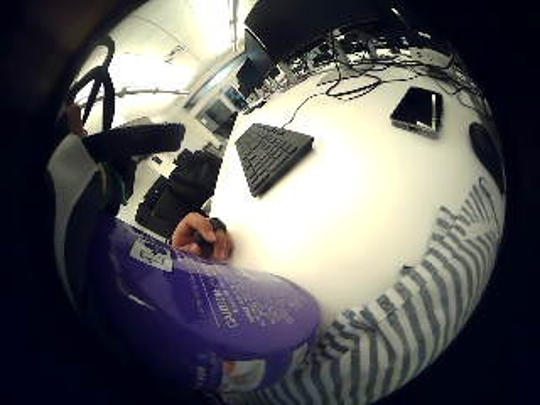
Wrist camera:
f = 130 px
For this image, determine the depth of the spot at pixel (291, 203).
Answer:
12 centimetres
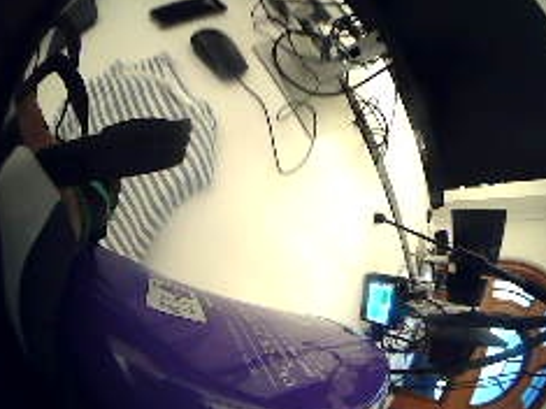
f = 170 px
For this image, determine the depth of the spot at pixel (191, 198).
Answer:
22 centimetres
